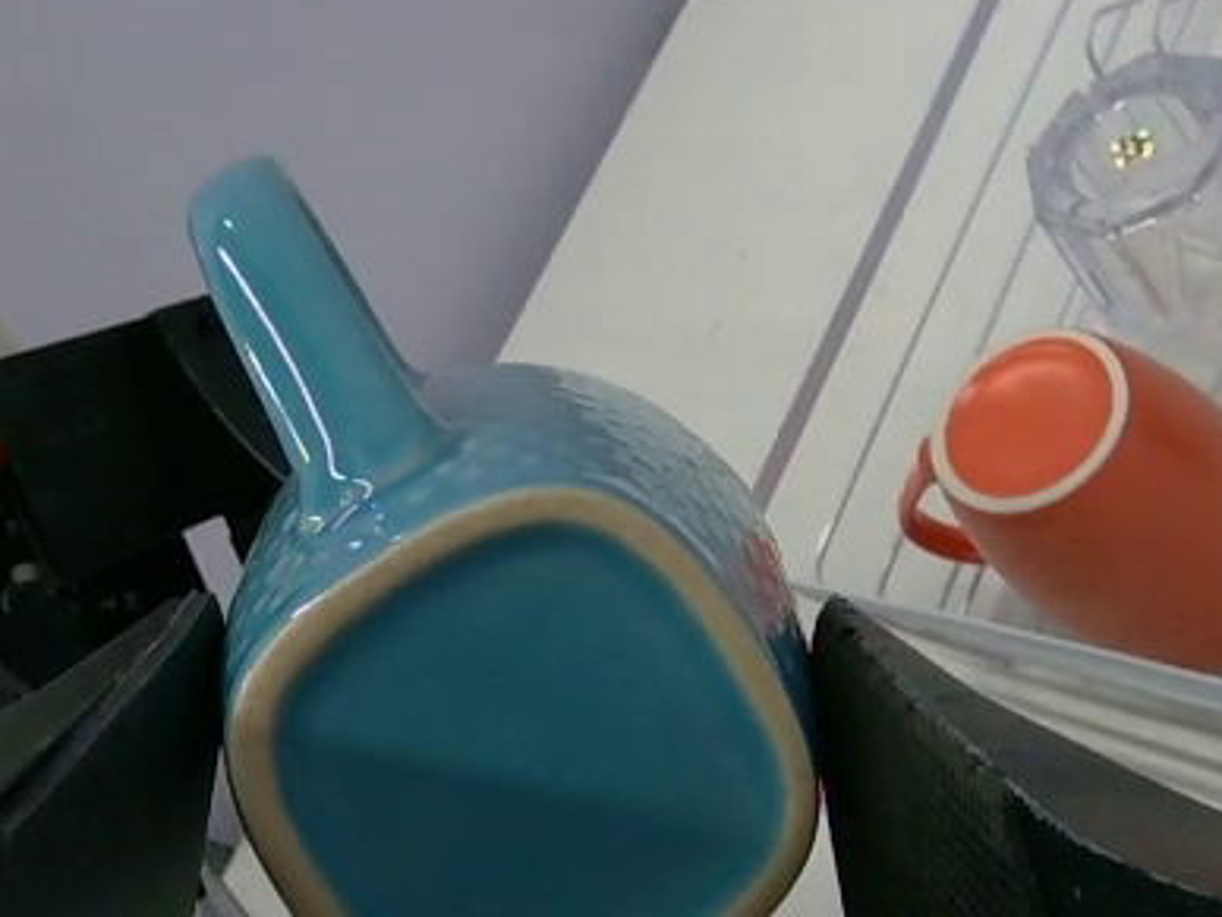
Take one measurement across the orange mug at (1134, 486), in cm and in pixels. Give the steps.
Actual span: about 7.4 cm
Edge pixels: (1060, 620), (1190, 386)
Span in pixels = sqrt((1190 - 1060)^2 + (620 - 386)^2) = 268 px
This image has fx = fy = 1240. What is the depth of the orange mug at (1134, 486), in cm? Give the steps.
Distance from the camera = focal length * actual span / span in pixels = 1240 * 7.4 / 268 = 34.2 cm
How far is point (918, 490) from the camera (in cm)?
39.3
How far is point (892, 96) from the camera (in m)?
0.666
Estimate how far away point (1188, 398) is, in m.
0.331
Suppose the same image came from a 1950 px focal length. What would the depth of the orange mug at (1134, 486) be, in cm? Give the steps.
Distance from the camera = focal length * actual span / span in pixels = 1950 * 7.4 / 268 = 53.8 cm
